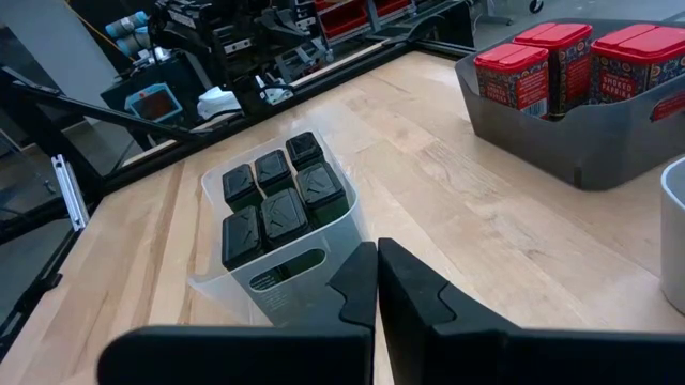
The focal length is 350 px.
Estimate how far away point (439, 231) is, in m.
0.308
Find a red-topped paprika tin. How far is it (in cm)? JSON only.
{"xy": [512, 74], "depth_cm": 32.1}
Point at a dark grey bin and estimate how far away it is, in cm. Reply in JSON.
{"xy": [597, 148], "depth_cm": 25.3}
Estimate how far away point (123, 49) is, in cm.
248.9
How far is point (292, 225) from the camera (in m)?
0.242
